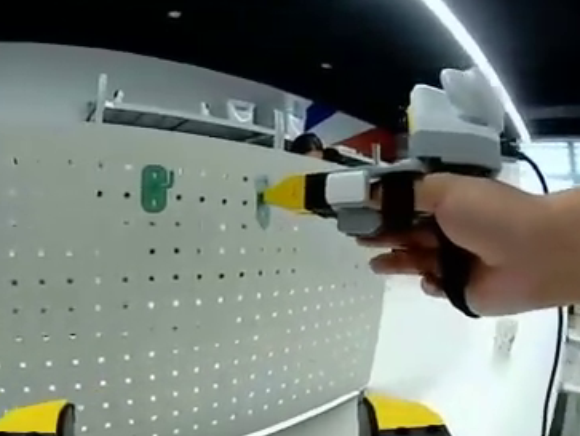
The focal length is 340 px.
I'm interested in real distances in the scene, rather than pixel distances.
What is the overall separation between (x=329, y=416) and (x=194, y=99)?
3.046 metres

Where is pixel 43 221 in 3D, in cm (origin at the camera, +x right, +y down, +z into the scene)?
(-20.0, -0.1, 22.5)

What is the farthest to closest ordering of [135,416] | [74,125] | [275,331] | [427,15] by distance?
1. [427,15]
2. [275,331]
3. [135,416]
4. [74,125]

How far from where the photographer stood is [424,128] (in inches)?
7.97

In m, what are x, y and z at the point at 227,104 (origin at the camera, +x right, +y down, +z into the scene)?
(-0.495, -0.971, 2.736)

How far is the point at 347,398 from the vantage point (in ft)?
1.683

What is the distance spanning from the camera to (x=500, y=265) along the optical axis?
16.6 centimetres

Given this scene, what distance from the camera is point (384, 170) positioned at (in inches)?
8.29

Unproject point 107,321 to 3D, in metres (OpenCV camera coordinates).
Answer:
(-0.162, 0.094, 0.262)

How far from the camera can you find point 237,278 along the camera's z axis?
357 millimetres

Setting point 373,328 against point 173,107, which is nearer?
point 373,328

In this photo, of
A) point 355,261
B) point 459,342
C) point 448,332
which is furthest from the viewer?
point 448,332

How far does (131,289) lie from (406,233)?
23.9 cm

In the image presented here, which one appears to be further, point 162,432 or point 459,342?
point 459,342

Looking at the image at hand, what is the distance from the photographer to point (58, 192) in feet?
0.766

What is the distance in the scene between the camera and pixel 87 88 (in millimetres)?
2314

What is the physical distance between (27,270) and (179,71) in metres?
3.127

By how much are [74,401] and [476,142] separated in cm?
39.0

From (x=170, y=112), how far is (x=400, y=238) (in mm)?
2362

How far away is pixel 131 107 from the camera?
2043mm

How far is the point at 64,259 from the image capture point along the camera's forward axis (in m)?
0.238

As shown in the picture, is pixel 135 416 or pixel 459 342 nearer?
pixel 135 416

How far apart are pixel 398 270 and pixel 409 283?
1.644 metres
